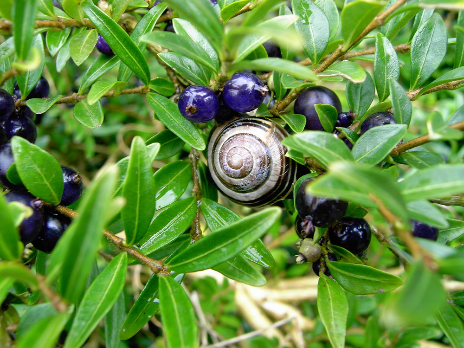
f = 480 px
foreground pick, the snail shell @ 250,161 vs the glossy black berry @ 33,220: The glossy black berry
foreground pick, the green leaf @ 83,237 vs the berry cluster @ 227,100: The green leaf
foreground pick, the narrow pointed leaf @ 224,242 vs the surface at 88,223: The surface at 88,223
foreground pick, the surface at 335,190 vs the surface at 324,111: The surface at 335,190
